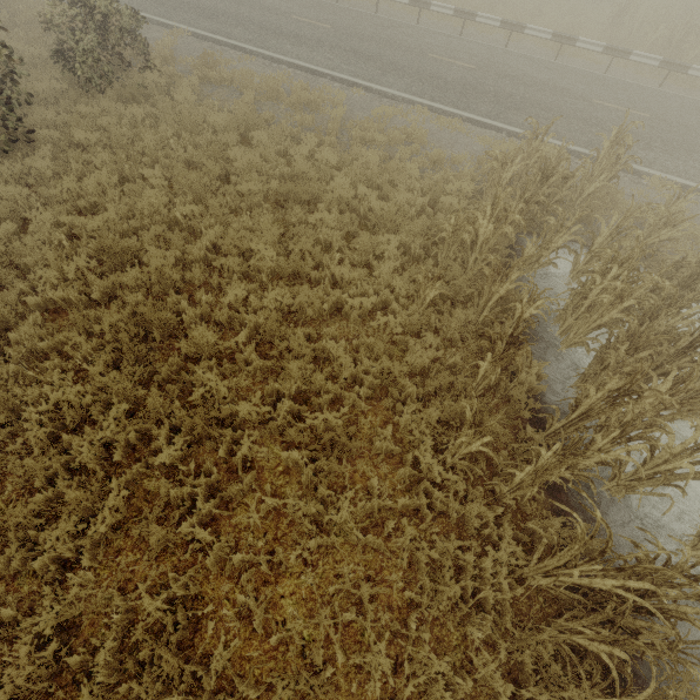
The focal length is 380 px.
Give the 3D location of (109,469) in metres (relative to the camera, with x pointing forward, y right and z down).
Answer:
(4.65, -3.02, 1.50)

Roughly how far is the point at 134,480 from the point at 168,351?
78.9 inches

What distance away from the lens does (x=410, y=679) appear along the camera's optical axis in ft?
11.7

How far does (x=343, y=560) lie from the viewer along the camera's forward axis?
4.38 m

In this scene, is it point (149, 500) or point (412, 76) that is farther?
point (412, 76)

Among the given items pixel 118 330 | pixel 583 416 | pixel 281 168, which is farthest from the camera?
pixel 281 168

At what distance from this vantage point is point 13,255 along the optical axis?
19.9 ft

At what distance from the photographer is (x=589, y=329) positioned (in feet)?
20.2

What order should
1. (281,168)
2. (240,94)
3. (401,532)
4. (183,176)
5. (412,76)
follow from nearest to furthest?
(401,532)
(183,176)
(281,168)
(240,94)
(412,76)

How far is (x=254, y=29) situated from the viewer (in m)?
13.8

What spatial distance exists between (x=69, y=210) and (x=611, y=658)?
34.7ft

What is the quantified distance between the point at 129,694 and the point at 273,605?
1467mm

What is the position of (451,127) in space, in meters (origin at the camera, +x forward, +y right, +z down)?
(10.89, 2.90, -6.37)

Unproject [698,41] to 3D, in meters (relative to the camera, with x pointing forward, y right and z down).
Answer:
(14.52, 13.11, -11.61)

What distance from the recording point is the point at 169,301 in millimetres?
6147

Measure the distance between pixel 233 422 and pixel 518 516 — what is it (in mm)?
4016

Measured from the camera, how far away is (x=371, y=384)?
5.72 m

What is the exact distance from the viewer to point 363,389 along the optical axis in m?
5.51

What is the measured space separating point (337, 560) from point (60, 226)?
783 centimetres

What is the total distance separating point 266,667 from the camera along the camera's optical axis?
3743mm

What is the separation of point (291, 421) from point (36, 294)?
4.96m

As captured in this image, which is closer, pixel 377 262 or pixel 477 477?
pixel 477 477

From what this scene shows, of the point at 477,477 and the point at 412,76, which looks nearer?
the point at 477,477
